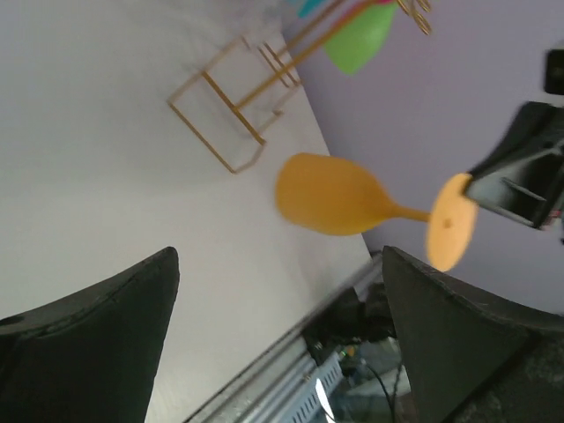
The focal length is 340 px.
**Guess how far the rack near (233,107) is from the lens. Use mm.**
Looks like 557 millimeters.

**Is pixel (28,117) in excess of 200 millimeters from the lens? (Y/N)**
Y

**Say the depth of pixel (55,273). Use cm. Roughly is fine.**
Roughly 33 centimeters from the viewpoint.

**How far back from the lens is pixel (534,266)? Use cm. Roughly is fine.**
Estimated at 73 centimeters.

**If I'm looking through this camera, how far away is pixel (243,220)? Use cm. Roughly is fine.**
Pixel (243,220) sits about 56 centimeters away.

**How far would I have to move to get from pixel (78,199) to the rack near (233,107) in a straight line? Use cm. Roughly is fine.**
Around 28 centimeters, point to point.

